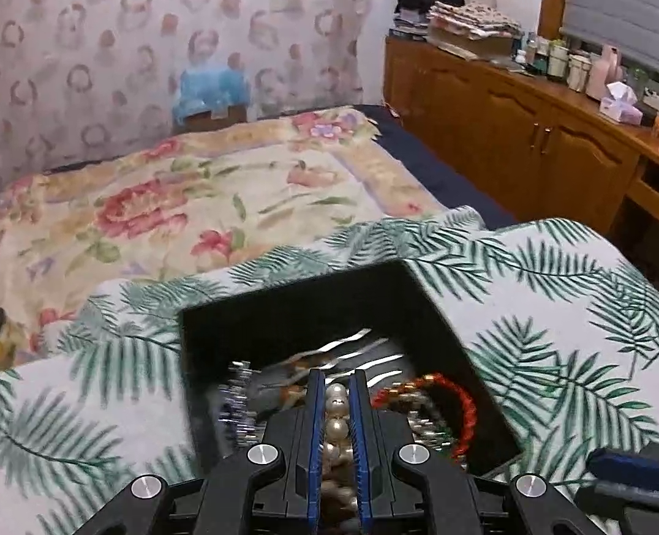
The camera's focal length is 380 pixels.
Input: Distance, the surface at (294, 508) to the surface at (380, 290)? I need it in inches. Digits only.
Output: 6.2
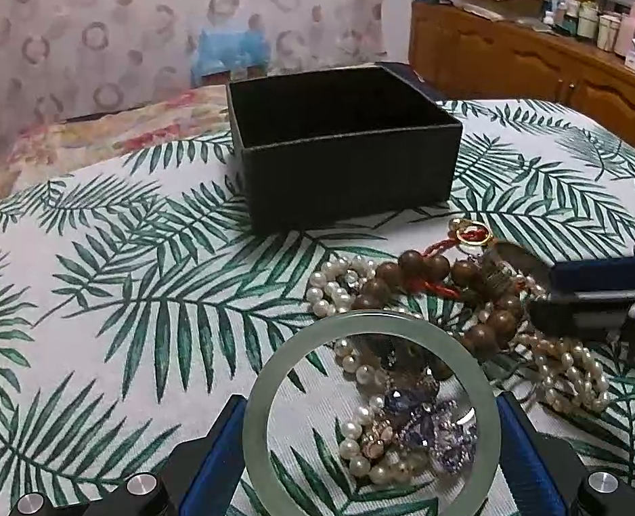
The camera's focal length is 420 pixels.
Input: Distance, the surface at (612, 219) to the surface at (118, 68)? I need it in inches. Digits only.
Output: 82.4
